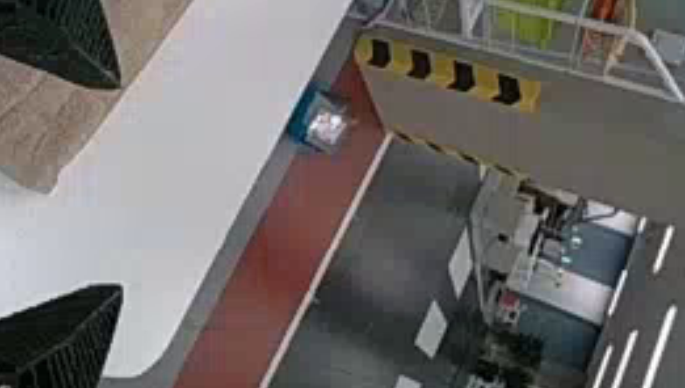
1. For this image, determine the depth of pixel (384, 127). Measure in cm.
I'd estimate 321.5 centimeters.
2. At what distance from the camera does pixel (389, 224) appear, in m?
About 3.955 meters from the camera.
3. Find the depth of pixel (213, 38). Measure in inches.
Pixel (213, 38) sits about 16.8 inches away.
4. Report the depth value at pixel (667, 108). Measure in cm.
Its depth is about 205.3 centimeters.
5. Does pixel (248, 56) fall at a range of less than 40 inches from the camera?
Yes.
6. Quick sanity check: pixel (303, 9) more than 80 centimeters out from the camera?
No.
